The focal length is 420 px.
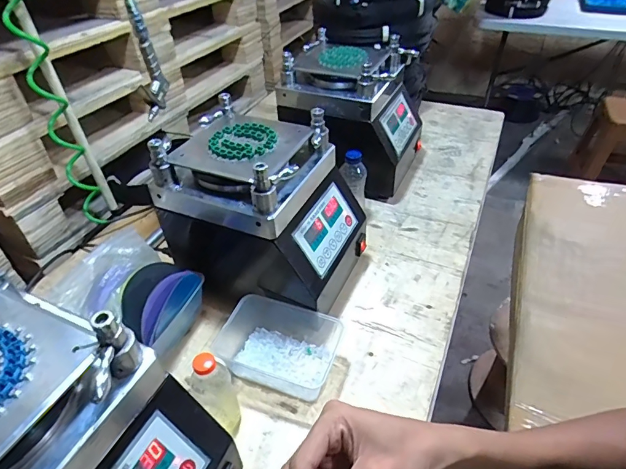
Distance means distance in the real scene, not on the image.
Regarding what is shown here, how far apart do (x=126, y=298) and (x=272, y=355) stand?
237mm

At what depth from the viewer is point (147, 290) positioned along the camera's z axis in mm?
616

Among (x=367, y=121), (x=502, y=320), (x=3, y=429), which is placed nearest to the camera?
(x=3, y=429)

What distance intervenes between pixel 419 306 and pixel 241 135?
419 millimetres

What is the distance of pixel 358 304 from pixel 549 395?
1.230 ft

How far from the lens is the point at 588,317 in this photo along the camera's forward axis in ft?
2.924

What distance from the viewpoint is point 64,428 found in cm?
35.0

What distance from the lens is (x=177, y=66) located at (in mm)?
1164

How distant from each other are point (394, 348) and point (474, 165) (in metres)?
0.595

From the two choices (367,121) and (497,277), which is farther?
(497,277)

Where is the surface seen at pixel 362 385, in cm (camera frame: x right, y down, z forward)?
(7.3, 22.6, 62.6)

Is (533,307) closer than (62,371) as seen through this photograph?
No

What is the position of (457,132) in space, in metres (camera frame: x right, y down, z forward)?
(0.418, -0.293, 1.205)

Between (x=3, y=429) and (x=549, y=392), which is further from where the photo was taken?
(x=549, y=392)

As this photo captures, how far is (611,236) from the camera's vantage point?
105.9 centimetres

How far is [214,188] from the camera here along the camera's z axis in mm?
603

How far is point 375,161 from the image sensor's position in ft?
3.028

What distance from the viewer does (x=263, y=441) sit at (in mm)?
567

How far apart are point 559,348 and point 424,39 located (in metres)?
0.807

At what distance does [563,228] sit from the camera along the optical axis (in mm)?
1080

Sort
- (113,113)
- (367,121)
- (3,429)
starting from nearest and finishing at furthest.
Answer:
(3,429) → (367,121) → (113,113)

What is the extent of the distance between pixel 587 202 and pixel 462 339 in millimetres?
646

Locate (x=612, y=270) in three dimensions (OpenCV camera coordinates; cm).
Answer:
(70.3, 8.4, 98.0)
